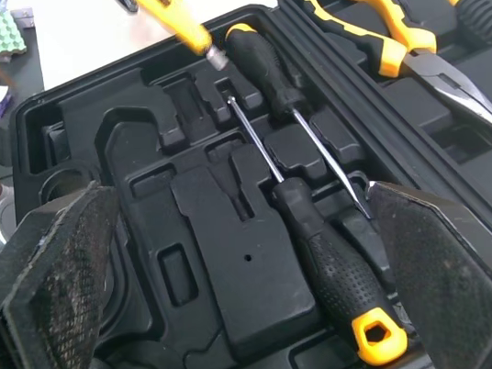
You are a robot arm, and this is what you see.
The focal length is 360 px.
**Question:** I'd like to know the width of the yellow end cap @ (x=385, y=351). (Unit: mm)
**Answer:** ~17 millimetres

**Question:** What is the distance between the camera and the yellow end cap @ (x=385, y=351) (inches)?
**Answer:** ~5.3 inches

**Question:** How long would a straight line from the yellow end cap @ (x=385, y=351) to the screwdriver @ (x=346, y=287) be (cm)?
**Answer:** ~2.6 centimetres

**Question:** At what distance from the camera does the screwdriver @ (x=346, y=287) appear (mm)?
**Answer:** ~150 millimetres

